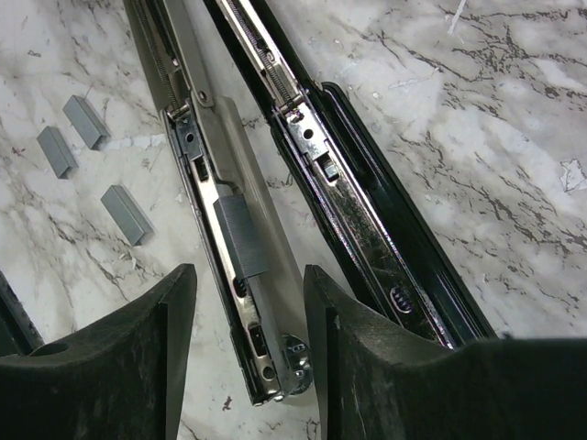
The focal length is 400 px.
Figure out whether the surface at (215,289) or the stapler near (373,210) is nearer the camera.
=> The stapler near (373,210).
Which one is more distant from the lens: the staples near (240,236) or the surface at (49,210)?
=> The surface at (49,210).
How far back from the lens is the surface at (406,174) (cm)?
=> 17.0 centimeters.
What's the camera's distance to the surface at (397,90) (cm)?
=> 17.1 centimeters.
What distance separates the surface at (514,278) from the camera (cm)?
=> 15.7 centimeters.
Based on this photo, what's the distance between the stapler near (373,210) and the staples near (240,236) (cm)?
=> 5.6 centimeters.
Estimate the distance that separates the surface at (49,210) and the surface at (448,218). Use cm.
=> 23.9 centimeters.
